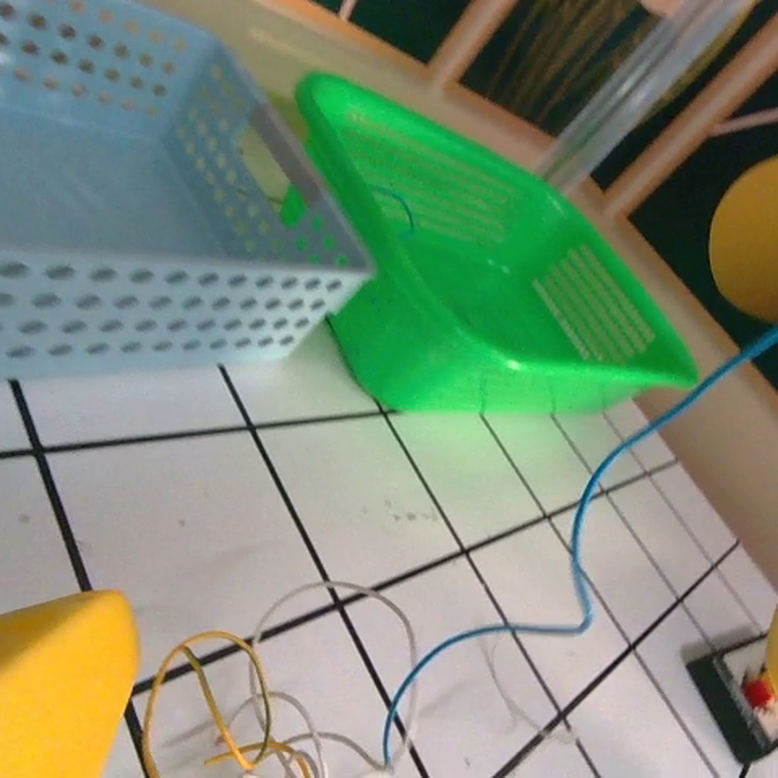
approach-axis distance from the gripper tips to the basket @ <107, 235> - 0.278 m.
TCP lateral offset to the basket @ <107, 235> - 0.184 m to the left.
